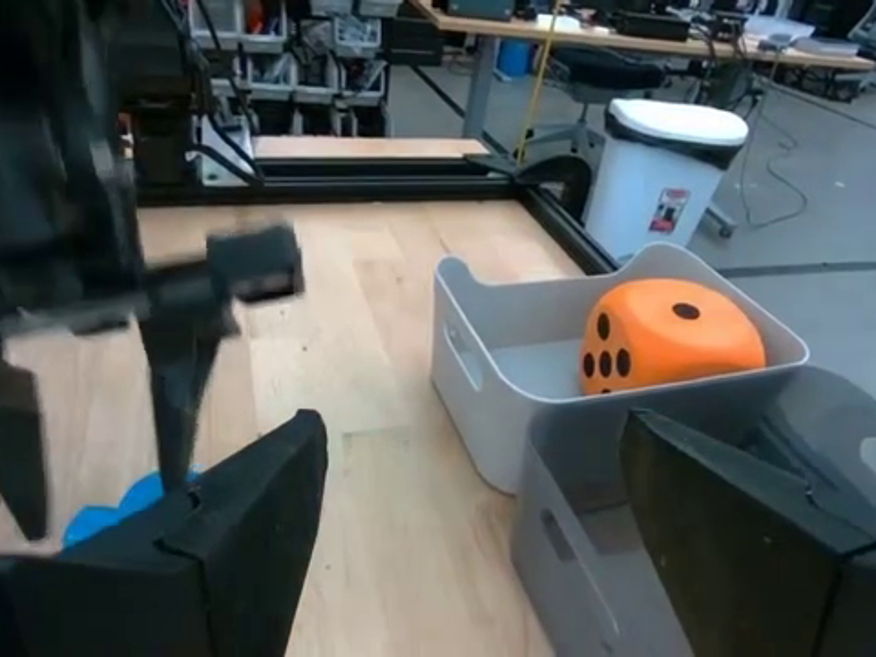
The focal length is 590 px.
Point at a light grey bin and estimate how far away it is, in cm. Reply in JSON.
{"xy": [510, 327], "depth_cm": 41.8}
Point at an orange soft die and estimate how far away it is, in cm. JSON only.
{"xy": [672, 334], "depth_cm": 32.8}
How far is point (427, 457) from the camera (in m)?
0.35
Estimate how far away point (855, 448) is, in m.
0.31
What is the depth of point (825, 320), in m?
2.15
